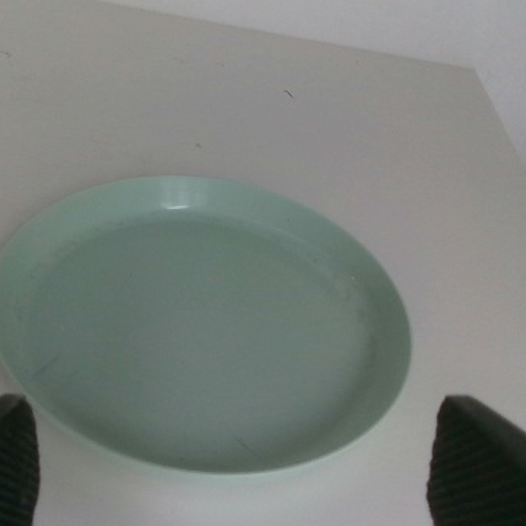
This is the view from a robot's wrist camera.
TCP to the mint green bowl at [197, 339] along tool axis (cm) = 17.3
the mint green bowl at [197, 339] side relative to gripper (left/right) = left
